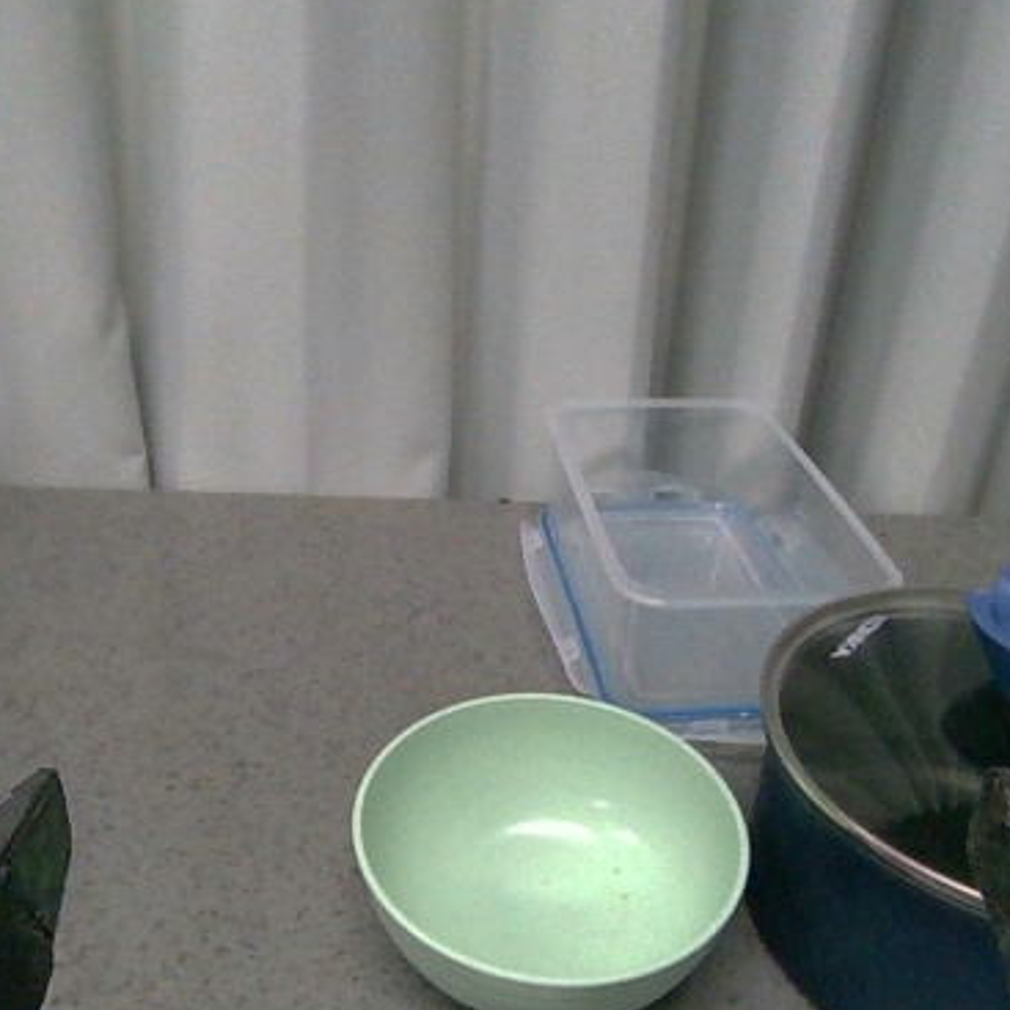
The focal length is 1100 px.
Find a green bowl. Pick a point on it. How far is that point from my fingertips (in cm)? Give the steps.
Where the fingertips would meet: pixel (494, 796), depth ≈ 10.0 cm
Green bowl: pixel (551, 857), depth ≈ 44.0 cm
Forward = object depth - fingertip depth = 44.0 - 10.0 = 34.0 cm
Right of the fingertips ≈ 5.0 cm
Down from the fingertips ≈ 10.1 cm
Straight-line distance = sqrt(forward^2 + right^2 + down^2) = sqrt(34.0^2 + 5.0^2 + 10.1^2) = 35.8 cm
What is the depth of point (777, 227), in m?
0.620
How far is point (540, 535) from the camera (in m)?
0.651
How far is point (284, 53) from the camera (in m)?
0.568
